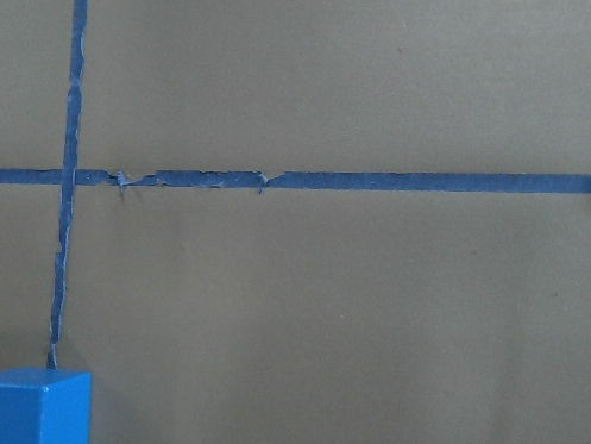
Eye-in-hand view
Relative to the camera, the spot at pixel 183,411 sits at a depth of 31.5 cm.
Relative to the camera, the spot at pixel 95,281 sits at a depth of 33.3 cm.
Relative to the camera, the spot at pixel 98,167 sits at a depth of 34.0 cm.
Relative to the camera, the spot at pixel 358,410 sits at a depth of 30.0 cm.
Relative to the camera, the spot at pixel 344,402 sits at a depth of 30.2 cm.
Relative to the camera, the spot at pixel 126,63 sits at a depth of 34.5 cm.
